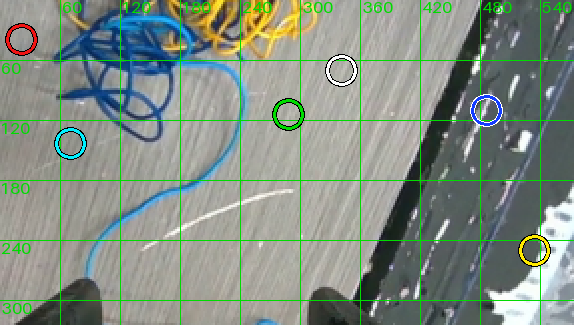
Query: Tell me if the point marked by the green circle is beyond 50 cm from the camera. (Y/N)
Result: N
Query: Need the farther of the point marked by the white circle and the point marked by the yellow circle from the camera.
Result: The point marked by the yellow circle is deeper.
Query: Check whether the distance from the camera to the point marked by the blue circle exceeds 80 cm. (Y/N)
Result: N
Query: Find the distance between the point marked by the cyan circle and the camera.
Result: I'd say 25.3 cm.
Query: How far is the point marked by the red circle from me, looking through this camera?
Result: That's 23.5 cm.
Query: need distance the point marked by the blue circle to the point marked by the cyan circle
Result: ~22.1 cm
